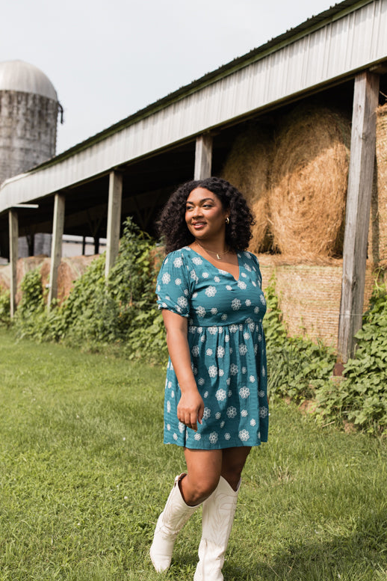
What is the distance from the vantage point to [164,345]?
8.19 m

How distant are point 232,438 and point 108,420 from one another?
2904 millimetres

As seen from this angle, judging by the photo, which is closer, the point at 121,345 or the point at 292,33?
the point at 292,33

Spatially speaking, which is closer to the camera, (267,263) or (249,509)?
(249,509)

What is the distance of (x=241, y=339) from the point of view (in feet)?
8.56

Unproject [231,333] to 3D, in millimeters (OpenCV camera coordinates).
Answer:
(160, 181, 2585)

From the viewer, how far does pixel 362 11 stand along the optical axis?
17.6 ft

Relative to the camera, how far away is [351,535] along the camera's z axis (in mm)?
3102

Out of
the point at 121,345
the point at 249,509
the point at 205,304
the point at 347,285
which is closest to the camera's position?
the point at 205,304

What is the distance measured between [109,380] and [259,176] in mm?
3029

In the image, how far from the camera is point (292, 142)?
6890 millimetres

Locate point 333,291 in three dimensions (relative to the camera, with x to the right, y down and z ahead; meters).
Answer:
(1.35, 0.01, 5.85)

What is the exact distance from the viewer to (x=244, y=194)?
7522mm

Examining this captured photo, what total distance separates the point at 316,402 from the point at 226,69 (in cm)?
414

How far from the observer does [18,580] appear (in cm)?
266

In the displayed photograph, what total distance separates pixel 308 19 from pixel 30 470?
468cm

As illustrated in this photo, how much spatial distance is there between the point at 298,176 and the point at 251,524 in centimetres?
440

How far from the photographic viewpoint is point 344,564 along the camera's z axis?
2.83 meters

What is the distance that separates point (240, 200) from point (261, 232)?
182 inches

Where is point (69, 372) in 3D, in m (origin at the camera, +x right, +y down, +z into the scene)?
(-1.59, 1.04, 7.76)

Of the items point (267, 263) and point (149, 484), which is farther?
point (267, 263)

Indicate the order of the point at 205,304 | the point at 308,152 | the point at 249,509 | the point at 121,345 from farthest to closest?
the point at 121,345
the point at 308,152
the point at 249,509
the point at 205,304

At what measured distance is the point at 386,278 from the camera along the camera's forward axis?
17.7 feet
